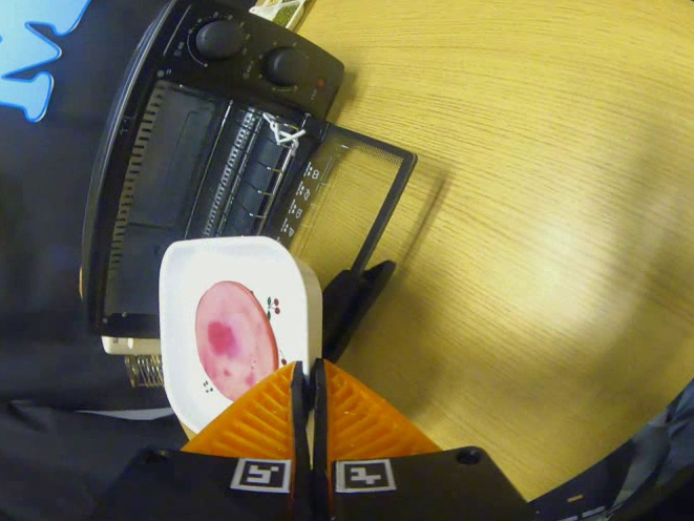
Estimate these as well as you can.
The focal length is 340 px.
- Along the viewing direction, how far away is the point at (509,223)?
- Roughly 196 mm.
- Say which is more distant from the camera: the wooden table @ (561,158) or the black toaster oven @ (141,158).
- The black toaster oven.
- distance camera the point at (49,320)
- Roughly 553 mm.
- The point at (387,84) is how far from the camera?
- Roughly 250 mm.
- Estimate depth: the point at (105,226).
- Roughly 214 mm.
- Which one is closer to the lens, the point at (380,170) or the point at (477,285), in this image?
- The point at (477,285).
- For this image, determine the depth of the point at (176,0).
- Roughly 144 mm.
